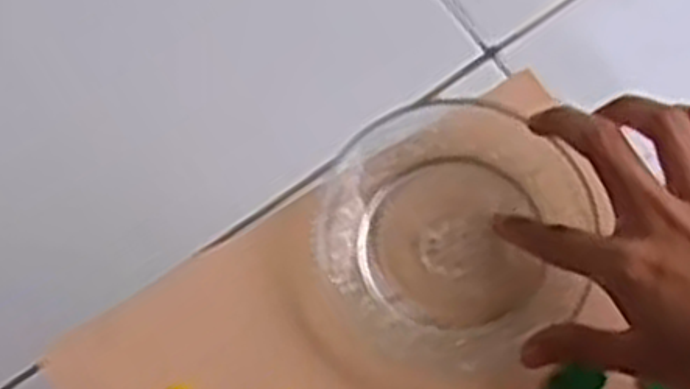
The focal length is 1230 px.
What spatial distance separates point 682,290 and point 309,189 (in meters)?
0.171

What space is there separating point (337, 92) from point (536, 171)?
329mm

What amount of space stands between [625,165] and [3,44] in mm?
513

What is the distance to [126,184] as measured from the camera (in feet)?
2.687

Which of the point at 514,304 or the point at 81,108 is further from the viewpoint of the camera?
the point at 81,108

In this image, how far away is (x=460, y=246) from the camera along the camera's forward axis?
0.499m

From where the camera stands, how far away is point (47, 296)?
789mm

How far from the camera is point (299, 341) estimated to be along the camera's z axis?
0.496 m

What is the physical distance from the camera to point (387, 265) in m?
0.504

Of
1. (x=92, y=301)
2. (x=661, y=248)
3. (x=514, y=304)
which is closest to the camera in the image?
(x=661, y=248)

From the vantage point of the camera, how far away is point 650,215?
429 mm

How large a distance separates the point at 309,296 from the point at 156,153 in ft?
1.133

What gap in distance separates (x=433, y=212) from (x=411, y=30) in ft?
1.047

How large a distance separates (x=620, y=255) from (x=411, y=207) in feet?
0.358

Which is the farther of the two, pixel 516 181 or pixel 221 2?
pixel 221 2

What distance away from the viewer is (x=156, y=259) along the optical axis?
0.807m

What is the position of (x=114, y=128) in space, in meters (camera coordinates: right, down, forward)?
(-0.152, -0.043, 0.824)

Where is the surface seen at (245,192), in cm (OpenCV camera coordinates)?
(-6.6, -0.1, 81.9)

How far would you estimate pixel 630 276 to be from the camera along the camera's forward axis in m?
0.420

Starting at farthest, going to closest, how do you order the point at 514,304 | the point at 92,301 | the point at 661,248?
1. the point at 92,301
2. the point at 514,304
3. the point at 661,248

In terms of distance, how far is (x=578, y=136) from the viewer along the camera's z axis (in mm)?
451

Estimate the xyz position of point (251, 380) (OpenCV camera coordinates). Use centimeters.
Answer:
(-3.7, 7.5, 49.2)

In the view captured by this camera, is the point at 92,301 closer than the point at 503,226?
No
